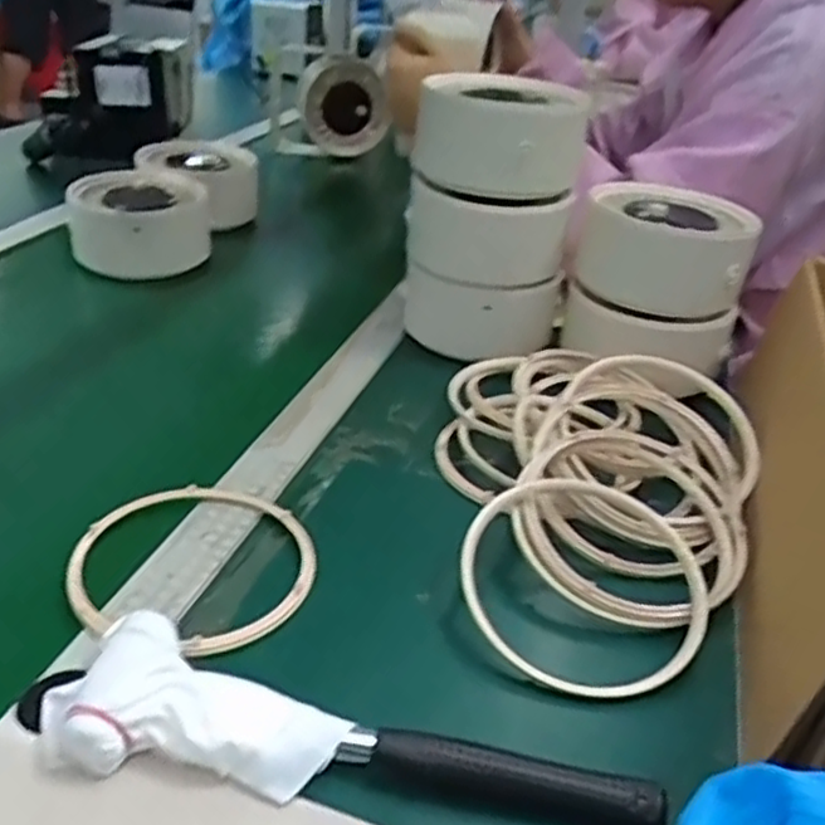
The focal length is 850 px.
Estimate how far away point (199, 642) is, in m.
0.478
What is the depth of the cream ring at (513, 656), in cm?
48.1
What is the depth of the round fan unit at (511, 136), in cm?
71.9
